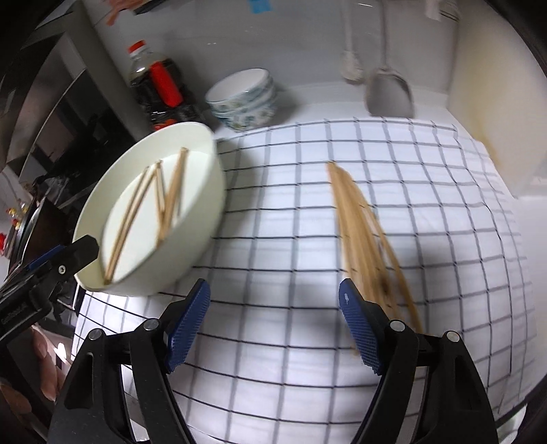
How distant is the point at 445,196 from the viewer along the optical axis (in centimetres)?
20.4

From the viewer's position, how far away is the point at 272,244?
0.231 m

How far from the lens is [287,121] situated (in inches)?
13.77

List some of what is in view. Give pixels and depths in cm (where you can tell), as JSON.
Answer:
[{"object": "pale cutting board", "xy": [492, 102]}, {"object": "plate", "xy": [205, 212], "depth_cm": 20.6}]

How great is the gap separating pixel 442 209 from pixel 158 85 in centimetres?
46.1

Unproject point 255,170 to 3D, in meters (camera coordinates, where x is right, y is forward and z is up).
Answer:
(-0.027, 0.293, 0.090)

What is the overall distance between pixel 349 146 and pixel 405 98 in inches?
6.13

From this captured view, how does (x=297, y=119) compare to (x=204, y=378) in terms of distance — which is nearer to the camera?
(x=204, y=378)

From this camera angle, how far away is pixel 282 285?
0.207 metres

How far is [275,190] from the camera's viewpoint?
0.267m

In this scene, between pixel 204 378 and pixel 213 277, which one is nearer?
pixel 204 378

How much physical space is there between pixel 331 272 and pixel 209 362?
0.511 feet

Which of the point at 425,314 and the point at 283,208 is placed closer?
the point at 425,314

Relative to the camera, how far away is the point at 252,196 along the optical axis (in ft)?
0.889

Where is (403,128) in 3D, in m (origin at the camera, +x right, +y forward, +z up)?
(0.201, 0.253, 0.163)

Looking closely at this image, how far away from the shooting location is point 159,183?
0.978ft

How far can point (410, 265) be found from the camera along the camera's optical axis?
18.3 cm

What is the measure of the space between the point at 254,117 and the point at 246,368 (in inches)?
13.48
